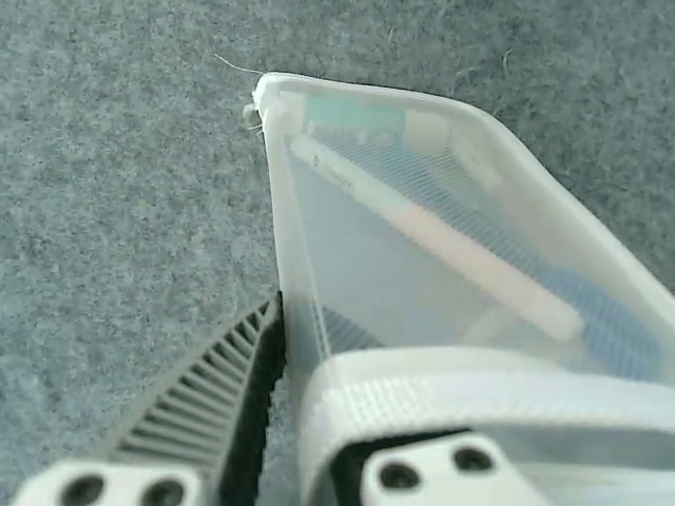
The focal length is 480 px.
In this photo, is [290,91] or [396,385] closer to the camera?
[396,385]

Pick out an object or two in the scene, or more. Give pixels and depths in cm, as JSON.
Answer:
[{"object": "long white pen", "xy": [444, 247], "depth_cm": 23.1}]

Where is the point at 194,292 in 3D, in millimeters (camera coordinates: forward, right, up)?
(261, -78, -20)

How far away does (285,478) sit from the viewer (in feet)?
0.90

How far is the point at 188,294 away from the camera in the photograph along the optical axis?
0.856 ft

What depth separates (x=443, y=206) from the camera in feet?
0.81

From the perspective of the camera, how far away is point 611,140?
11.24 inches

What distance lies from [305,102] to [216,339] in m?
0.17

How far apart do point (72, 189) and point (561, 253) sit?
0.854ft

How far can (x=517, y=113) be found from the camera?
278 mm

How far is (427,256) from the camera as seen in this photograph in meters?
0.23

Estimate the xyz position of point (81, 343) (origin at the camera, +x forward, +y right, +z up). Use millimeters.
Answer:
(256, -137, -47)

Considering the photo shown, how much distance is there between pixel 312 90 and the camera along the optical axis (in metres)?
0.25

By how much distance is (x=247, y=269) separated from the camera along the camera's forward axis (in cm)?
26.4

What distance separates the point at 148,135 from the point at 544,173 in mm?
221

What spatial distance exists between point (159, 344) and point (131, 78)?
142 millimetres

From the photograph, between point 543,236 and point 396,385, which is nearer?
point 396,385

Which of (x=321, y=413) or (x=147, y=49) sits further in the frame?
(x=147, y=49)
